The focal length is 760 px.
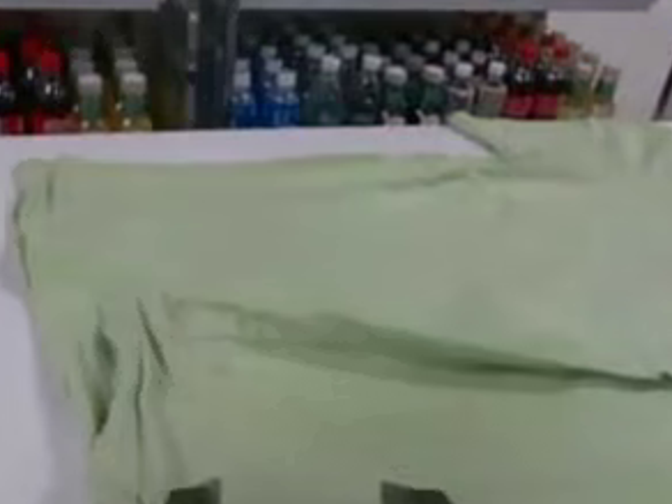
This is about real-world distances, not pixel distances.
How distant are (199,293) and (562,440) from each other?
6.96 inches

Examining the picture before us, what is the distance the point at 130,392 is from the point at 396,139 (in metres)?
0.337

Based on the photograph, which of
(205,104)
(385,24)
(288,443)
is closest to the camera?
(288,443)

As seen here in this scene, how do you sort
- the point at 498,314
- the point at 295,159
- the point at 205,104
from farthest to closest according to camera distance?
the point at 205,104 → the point at 295,159 → the point at 498,314

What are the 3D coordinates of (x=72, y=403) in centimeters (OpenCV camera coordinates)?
(-10.4, 6.0, 28.8)

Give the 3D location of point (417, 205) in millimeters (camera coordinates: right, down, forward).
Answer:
(49, -28, 483)

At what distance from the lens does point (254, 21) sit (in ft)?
4.838

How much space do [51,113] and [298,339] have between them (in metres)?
0.957

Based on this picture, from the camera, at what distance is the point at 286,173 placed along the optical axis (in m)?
0.483

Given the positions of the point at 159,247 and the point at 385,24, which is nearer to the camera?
the point at 159,247

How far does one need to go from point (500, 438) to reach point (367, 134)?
31.3 centimetres

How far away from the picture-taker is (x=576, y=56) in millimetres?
1645

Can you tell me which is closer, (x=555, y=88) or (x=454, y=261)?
(x=454, y=261)

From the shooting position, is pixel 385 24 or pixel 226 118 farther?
pixel 385 24

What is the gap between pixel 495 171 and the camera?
21.10 inches

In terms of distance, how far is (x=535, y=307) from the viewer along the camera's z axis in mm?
403

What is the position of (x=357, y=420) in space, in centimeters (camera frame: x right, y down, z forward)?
(0.8, 6.8, 30.7)

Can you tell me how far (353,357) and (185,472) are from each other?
104 mm

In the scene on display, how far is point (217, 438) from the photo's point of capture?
0.934 ft

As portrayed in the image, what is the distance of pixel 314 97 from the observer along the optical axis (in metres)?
1.362

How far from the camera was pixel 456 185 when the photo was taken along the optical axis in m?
0.517

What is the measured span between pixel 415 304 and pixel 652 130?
365 millimetres

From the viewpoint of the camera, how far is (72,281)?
355 mm
